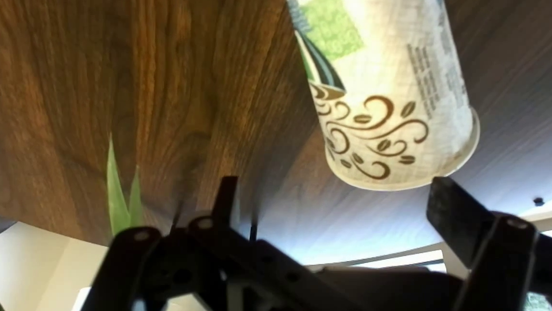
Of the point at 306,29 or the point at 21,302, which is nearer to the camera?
the point at 306,29

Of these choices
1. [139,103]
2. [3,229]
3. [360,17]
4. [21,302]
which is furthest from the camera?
[21,302]

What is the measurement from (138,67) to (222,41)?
0.07 m

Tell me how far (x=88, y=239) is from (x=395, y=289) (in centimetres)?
49.6

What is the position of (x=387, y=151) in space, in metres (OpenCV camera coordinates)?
(0.055, -0.002, 0.177)

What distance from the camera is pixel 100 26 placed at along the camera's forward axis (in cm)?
22.4

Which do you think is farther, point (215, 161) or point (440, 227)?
point (215, 161)

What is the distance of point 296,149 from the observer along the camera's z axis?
306 mm

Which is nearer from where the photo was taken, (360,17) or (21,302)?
(360,17)

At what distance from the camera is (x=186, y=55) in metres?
0.24

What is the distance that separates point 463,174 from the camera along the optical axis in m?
0.32

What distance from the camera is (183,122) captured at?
0.950ft

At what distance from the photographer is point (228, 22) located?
0.708 ft

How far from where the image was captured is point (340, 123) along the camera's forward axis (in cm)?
18.0

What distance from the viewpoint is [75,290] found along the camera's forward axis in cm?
154.4

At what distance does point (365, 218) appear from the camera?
1.275ft

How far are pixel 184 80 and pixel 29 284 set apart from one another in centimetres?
168.4

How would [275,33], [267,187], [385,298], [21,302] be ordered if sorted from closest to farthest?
[385,298]
[275,33]
[267,187]
[21,302]

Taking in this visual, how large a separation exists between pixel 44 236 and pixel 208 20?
5.619 feet

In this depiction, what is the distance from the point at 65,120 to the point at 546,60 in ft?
1.17

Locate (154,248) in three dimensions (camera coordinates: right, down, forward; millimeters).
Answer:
(-35, 27, 101)

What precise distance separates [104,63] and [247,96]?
4.07 inches

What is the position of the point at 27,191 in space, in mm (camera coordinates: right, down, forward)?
(-284, 41, 396)
